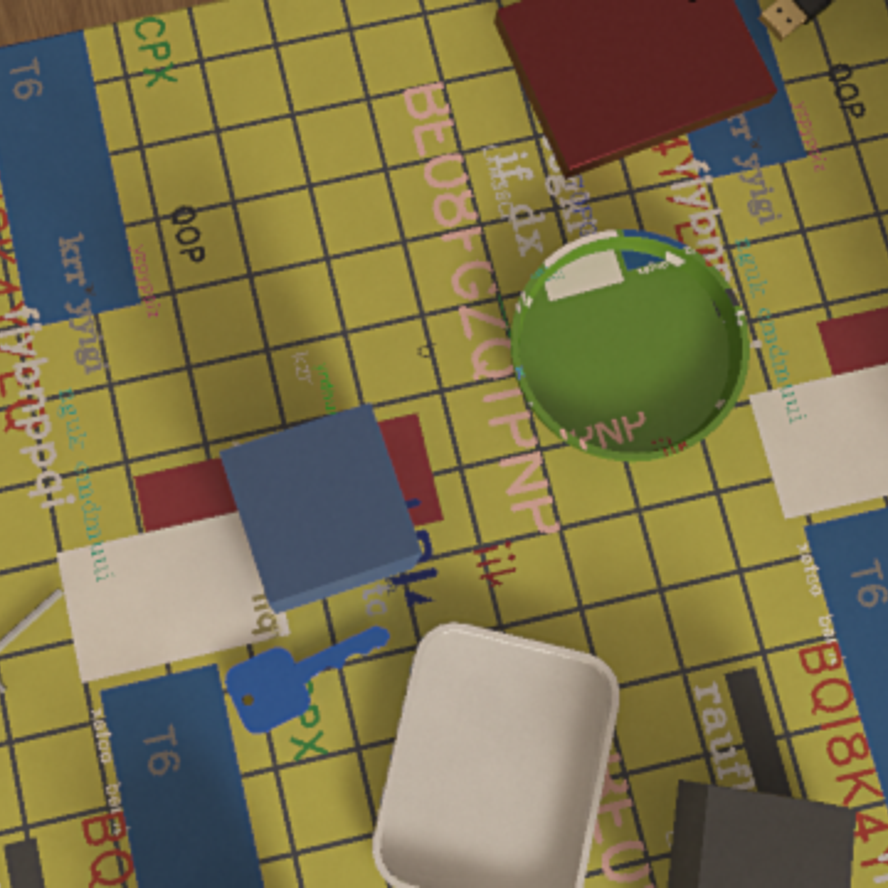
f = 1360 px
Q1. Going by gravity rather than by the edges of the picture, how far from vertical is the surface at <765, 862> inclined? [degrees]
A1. 90

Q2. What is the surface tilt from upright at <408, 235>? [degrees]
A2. 90

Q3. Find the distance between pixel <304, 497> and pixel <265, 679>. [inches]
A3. 2.9

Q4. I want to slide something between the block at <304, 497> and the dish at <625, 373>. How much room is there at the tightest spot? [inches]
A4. 2.1

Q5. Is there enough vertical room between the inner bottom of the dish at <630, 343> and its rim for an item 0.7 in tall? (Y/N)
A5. N.

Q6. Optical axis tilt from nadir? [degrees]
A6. 12

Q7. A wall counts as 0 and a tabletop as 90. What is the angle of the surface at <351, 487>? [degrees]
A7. 90

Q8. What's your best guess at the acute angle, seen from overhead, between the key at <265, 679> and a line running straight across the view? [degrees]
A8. 26

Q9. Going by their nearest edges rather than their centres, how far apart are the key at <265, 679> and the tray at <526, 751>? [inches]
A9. 0.4

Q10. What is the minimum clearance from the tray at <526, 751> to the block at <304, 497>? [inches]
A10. 0.8

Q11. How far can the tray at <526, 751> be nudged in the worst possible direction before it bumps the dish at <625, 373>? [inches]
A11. 2.6

